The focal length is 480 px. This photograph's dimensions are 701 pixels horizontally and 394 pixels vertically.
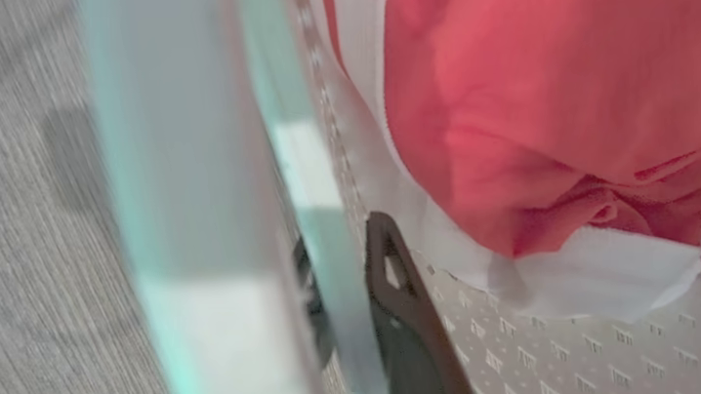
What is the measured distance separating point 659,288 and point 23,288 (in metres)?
0.286

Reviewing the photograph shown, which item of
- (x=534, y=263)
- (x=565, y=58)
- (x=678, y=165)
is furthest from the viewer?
(x=534, y=263)

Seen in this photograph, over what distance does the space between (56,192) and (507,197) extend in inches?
7.66

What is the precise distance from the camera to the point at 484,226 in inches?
6.94

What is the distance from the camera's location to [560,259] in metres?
0.195

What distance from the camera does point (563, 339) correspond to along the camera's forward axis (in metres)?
0.200

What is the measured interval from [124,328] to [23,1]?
154 millimetres

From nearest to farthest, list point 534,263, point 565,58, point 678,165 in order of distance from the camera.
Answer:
point 565,58 < point 678,165 < point 534,263

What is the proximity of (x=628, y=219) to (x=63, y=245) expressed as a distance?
0.248 meters

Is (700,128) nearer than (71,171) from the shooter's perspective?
Yes

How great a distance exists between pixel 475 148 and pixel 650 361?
11.5 cm

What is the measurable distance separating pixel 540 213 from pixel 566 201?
0.011 m

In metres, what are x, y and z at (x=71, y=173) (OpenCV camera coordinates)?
(-0.124, -0.011, 0.215)

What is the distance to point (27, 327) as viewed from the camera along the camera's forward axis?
0.778 ft

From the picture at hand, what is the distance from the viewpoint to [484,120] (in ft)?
0.515

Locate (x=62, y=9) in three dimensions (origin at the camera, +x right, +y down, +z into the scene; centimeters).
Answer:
(-11.8, -7.7, 19.4)

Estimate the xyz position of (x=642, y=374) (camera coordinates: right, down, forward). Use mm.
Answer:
(114, 69, 185)

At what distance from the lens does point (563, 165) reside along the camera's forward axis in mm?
171

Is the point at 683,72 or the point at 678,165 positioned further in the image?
the point at 678,165

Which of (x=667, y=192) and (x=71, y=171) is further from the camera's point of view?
(x=71, y=171)

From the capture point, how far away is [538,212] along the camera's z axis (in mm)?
183

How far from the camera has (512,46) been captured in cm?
14.7

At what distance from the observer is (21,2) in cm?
19.2
